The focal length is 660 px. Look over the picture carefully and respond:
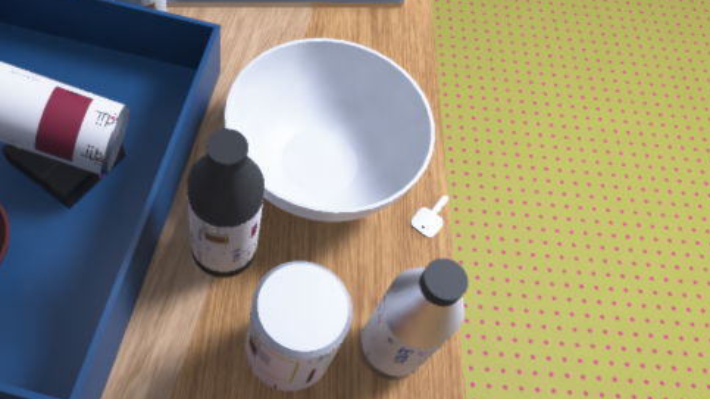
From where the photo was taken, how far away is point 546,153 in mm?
1569

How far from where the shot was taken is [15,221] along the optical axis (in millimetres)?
578

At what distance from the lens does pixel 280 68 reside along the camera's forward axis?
0.656 m

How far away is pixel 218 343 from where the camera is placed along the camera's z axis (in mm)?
567

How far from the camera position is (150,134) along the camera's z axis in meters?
0.649
